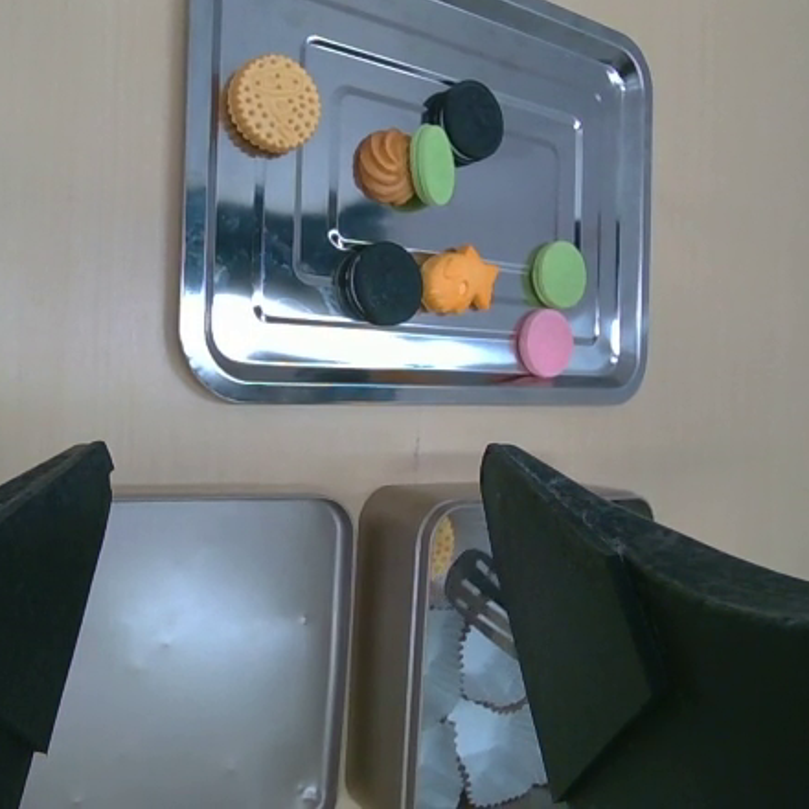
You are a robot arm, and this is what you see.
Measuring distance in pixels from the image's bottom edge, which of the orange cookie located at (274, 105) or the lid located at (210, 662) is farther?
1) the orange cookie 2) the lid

1

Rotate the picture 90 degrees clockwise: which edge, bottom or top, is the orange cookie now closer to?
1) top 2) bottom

1

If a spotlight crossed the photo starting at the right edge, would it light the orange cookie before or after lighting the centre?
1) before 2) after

2

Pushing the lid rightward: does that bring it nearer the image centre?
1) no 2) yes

2

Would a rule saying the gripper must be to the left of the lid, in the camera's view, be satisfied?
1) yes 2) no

2

